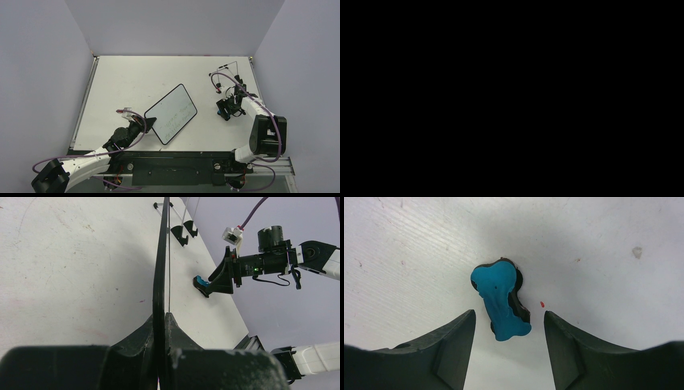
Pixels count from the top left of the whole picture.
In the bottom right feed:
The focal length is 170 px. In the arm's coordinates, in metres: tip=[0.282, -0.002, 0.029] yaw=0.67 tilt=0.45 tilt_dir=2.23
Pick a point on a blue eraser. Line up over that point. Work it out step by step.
Blue eraser: pixel (501, 299)
Going straight down, the gripper lands at: (509, 314)
Offset right in the picture ~ -0.007 m
Offset up in the picture ~ 0.013 m
Picture right, in the arm's axes = (cos(yaw), sin(yaw)) = (cos(0.67), sin(0.67)) = (0.784, 0.621)
Picture up, in the arm's axes = (-sin(yaw), cos(yaw)) = (-0.621, 0.784)
Move = offset right * picture right + offset up * picture up = -0.007 * (0.784, 0.621) + 0.013 * (-0.621, 0.784) = (-0.014, 0.006) m
New position = tip + move = (0.282, -0.002) + (-0.014, 0.006) = (0.268, 0.004) m
Distance to move = sqrt((-0.014)**2 + 0.006**2) = 0.015 m
Lined up before moving (within 0.02 m)? 0.015 < 0.02, so yes
